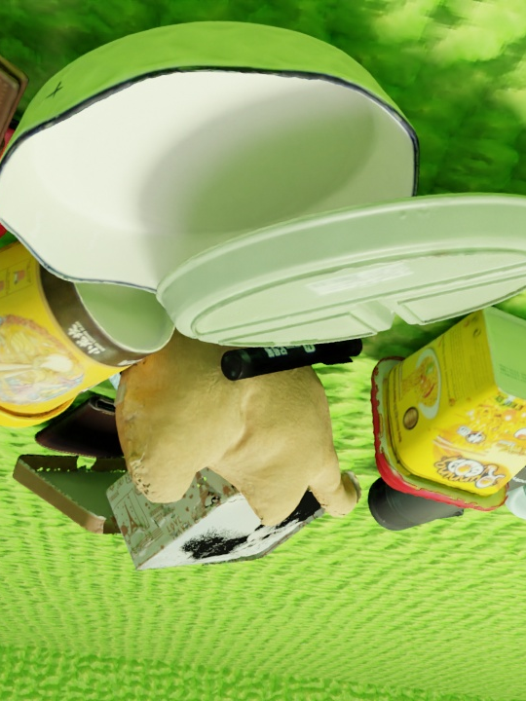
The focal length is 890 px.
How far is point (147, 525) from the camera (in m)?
0.732
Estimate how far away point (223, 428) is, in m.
0.602
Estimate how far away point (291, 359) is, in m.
0.607
